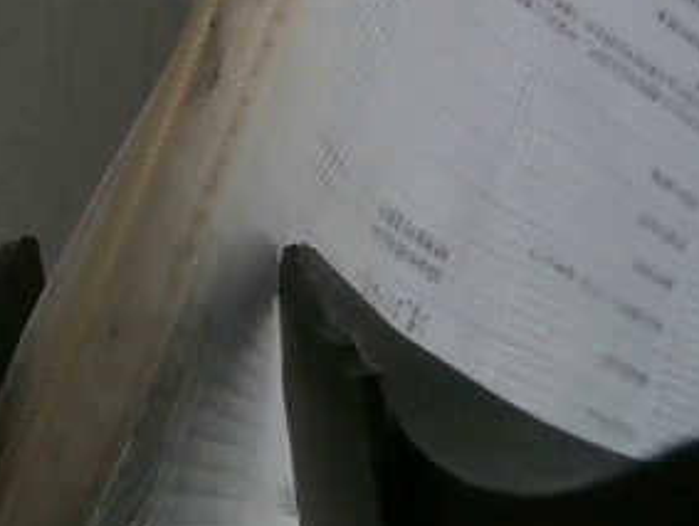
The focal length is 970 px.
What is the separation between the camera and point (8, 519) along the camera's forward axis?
0.355 ft

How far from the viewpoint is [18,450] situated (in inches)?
4.34

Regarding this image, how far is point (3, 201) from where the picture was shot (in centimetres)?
16.9

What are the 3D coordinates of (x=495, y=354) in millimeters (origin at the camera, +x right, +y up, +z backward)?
(33, -21, -235)

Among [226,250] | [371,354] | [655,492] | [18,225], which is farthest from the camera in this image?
[18,225]

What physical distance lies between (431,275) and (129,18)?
0.290ft

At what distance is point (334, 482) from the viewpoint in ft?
0.340

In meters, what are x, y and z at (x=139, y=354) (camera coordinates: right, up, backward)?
(-0.026, -0.011, -0.119)

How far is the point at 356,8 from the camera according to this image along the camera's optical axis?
191 mm

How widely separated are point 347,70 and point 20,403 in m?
0.101

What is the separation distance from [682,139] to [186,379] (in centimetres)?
17.8

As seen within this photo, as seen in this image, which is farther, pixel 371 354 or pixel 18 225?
pixel 18 225

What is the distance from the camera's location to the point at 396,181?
0.214 metres

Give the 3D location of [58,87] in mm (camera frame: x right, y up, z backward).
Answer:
(-54, 33, -174)

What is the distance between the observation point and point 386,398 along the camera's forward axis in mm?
91

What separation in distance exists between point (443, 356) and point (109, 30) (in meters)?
0.104

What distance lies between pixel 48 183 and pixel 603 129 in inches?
5.67

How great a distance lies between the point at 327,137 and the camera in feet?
0.604

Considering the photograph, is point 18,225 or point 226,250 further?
point 18,225

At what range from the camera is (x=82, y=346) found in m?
0.113

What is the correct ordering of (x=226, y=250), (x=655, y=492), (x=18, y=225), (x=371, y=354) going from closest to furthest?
(x=655, y=492) < (x=371, y=354) < (x=226, y=250) < (x=18, y=225)

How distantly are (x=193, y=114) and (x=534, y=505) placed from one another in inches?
3.32
